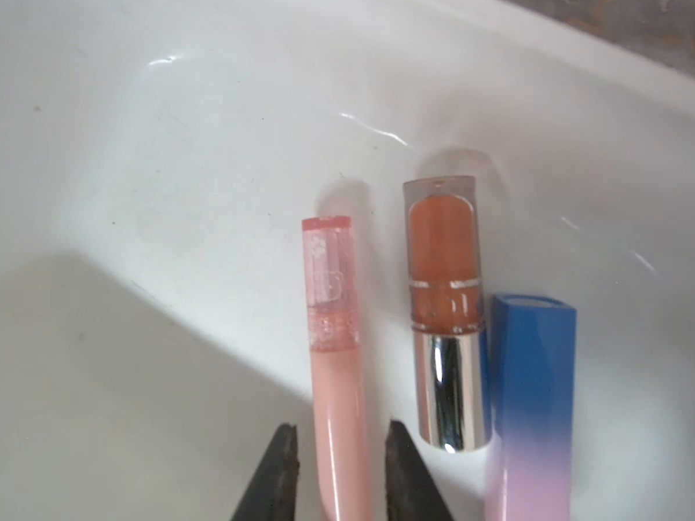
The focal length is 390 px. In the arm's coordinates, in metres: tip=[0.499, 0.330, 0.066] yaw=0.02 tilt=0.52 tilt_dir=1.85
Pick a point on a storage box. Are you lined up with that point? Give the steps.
Storage box: pixel (112, 2)
Where the gripper would land: (365, 381)
Offset right in the image ≈ -0.069 m
Offset up in the image ≈ 0.109 m
Image right, in the arm's axes = (cos(yaw), sin(yaw)) = (cos(0.02), sin(0.02)) = (1.000, 0.020)
Image up, in the arm's axes = (-sin(yaw), cos(yaw)) = (-0.020, 1.000)
Move = offset right × image right + offset up × image up = -0.069 × (1.000, 0.020) + 0.109 × (-0.020, 1.000) = (-0.071, 0.108) m
New position = tip + move = (0.499, 0.330) + (-0.071, 0.108) = (0.428, 0.438) m
Distance to move = √((-0.071)² + 0.108²) = 0.129 m
Lined up (within 0.02 m)? 0.129 ≥ 0.02, so no
